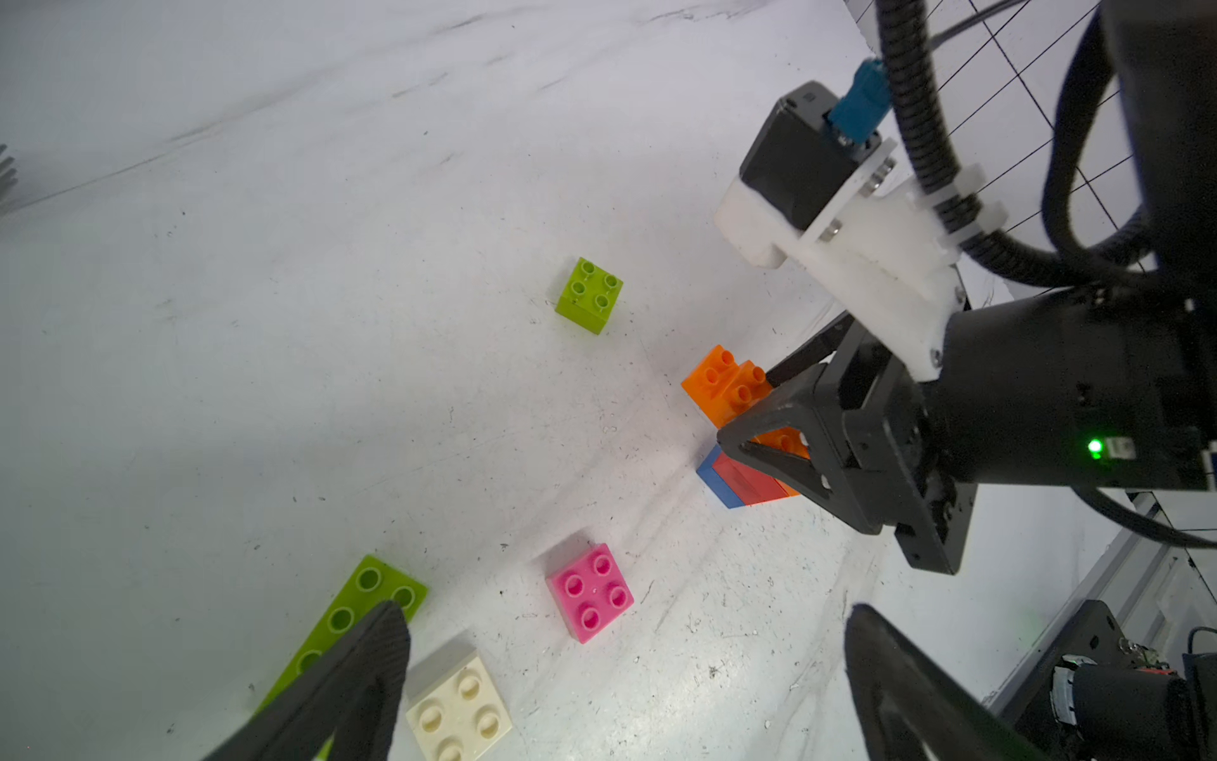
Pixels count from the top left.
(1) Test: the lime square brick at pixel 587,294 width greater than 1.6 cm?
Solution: yes
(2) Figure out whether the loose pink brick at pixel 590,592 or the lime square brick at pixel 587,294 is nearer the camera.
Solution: That's the loose pink brick.
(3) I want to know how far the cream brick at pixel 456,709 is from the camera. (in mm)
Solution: Roughly 172 mm.
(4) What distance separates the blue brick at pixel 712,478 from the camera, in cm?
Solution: 26.0 cm.
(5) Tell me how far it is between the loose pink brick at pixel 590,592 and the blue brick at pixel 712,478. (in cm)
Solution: It's about 9.7 cm.
